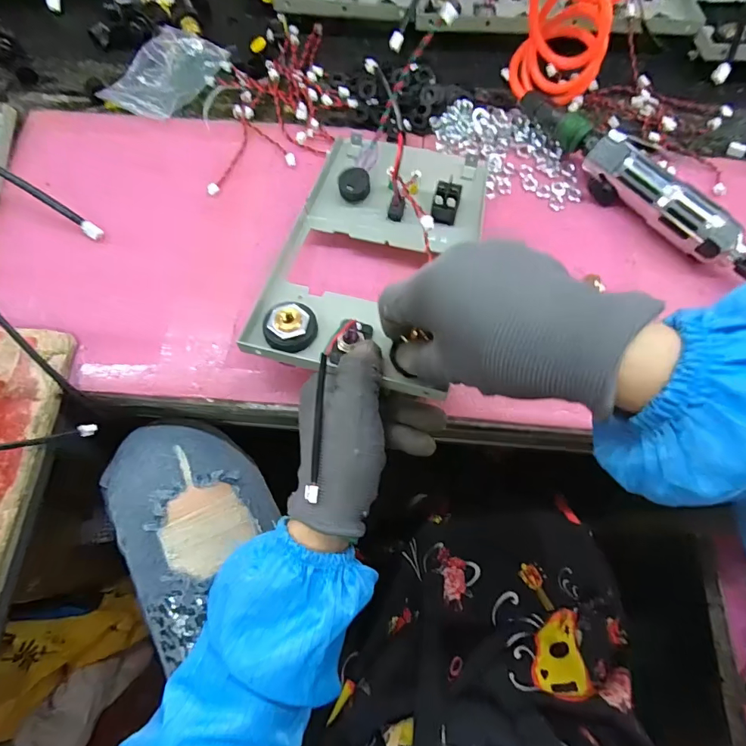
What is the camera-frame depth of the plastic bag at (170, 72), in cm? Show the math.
Edges: (96, 95), (229, 53)
Physical size across the line of sight ≈ 13.7 cm
Apparent size = √((229 − 96)² + (95 − 53)²) = 139 px
Focal length ≈ 440 px
Depth = focal length × physical size ÷ apparent size = 440 × 13.7 ÷ 139 = 43.4 cm
